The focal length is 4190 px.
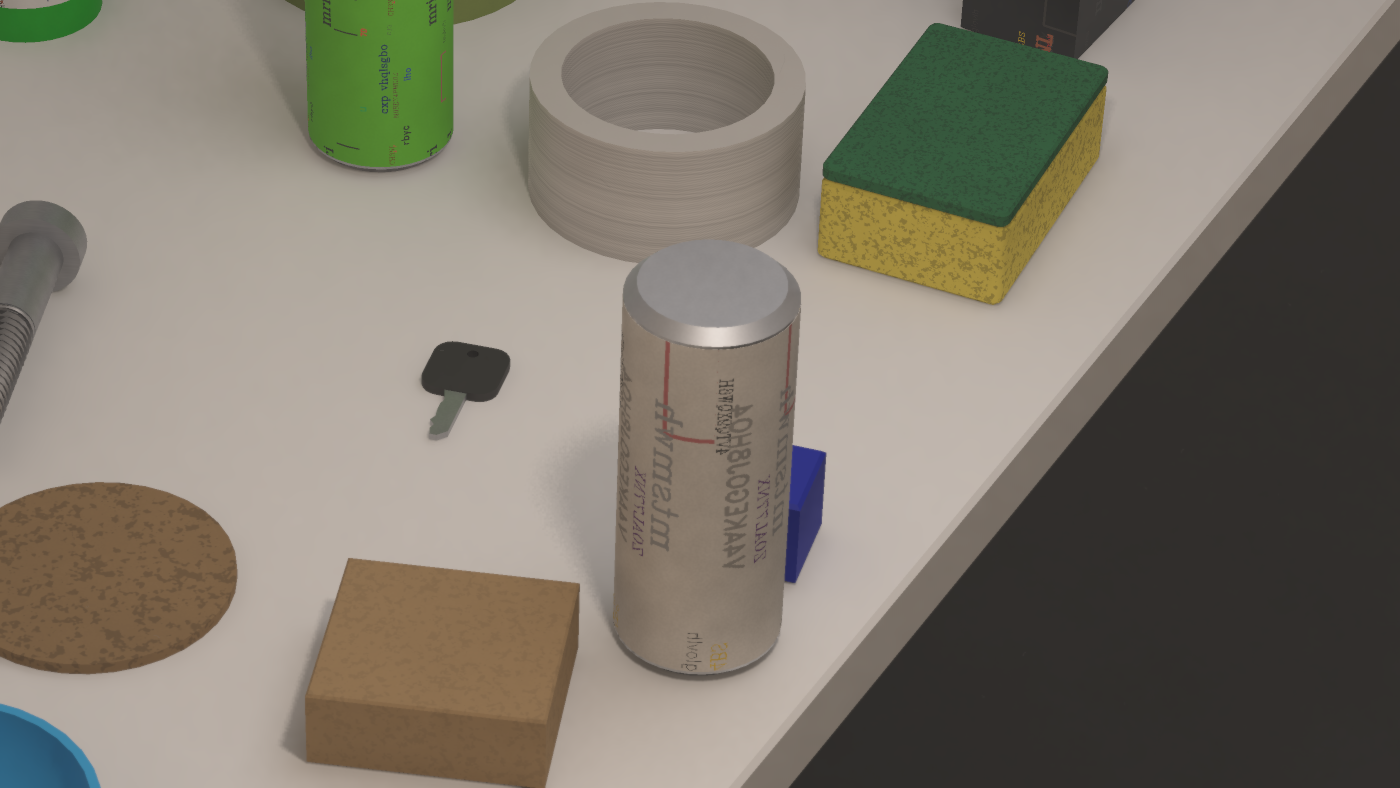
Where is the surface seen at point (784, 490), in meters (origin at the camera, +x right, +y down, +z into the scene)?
(0.026, 0.029, 1.275)

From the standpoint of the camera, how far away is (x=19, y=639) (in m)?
1.300

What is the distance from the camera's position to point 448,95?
1.517m

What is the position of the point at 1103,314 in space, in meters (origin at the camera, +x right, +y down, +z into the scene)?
(0.141, -0.028, 1.465)

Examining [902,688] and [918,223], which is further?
[902,688]

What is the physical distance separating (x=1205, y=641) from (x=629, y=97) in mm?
1317

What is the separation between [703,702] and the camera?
1294 mm

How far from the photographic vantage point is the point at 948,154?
1471 millimetres

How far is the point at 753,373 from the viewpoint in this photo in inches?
48.52

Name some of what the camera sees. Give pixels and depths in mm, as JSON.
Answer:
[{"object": "can", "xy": [704, 455], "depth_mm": 1247}, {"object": "box", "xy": [443, 673], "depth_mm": 1259}]

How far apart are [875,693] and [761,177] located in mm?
1280

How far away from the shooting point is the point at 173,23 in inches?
62.82

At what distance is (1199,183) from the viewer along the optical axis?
5.030 feet

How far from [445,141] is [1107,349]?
25.6cm

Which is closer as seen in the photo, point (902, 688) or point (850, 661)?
point (850, 661)

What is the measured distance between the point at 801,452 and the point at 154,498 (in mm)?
210

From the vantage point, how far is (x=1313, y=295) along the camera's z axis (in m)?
3.095

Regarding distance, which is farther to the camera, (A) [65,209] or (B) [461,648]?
(A) [65,209]
